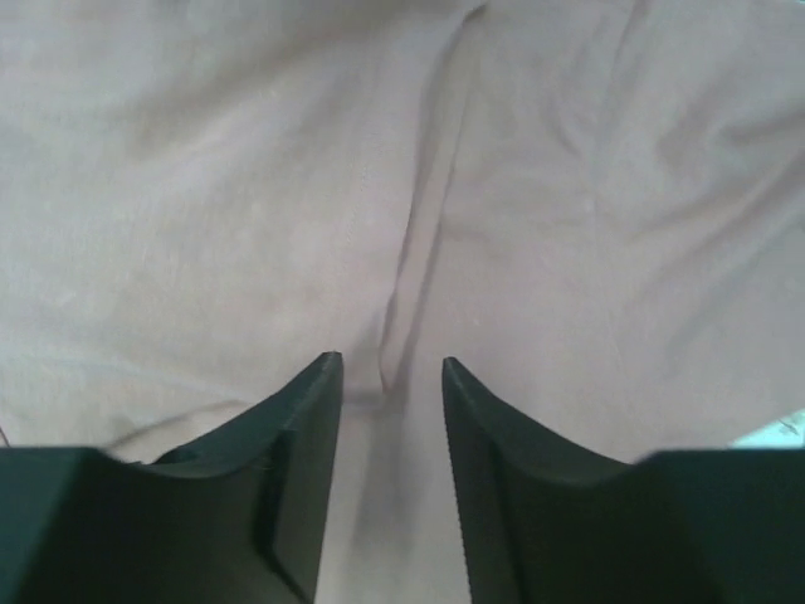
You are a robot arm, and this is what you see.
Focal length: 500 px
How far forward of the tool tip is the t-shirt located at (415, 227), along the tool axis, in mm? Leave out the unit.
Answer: 60
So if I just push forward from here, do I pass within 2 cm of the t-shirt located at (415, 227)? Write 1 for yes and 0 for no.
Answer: 1
